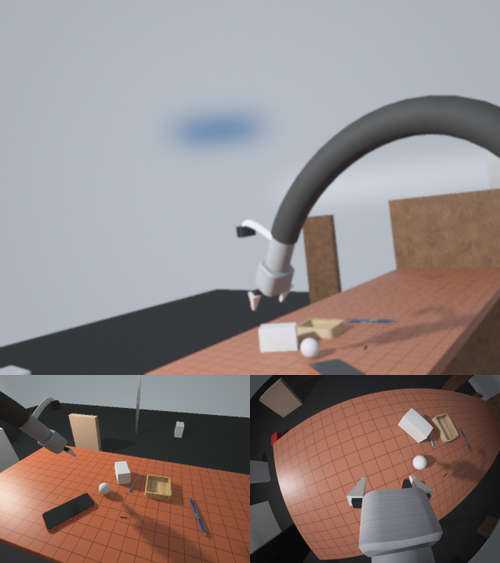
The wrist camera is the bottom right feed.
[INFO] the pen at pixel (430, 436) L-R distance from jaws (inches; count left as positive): -7
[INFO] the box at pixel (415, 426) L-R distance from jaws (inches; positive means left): -4
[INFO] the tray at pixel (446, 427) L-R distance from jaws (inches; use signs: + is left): -11
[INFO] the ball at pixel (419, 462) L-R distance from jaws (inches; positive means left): -4
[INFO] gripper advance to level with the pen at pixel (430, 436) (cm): 19
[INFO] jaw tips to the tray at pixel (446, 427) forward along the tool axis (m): 0.23
